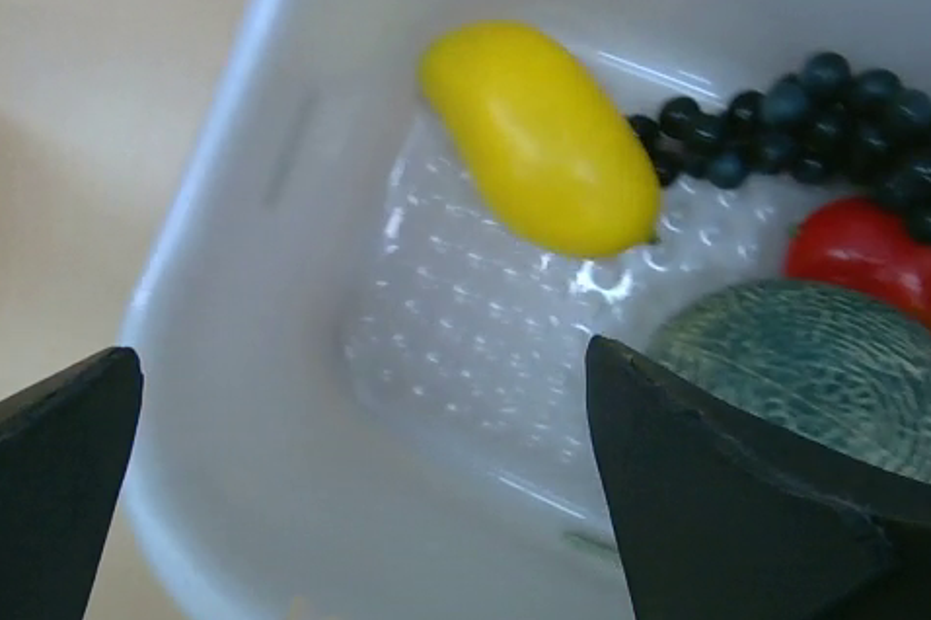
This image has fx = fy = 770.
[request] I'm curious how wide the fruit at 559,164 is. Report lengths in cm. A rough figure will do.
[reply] Looks like 6 centimeters.
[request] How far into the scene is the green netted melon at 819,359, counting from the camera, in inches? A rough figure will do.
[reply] Roughly 9 inches.
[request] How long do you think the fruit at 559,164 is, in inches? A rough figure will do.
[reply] I make the fruit at 559,164 about 4 inches.
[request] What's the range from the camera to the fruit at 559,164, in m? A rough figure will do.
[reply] It's 0.30 meters away.
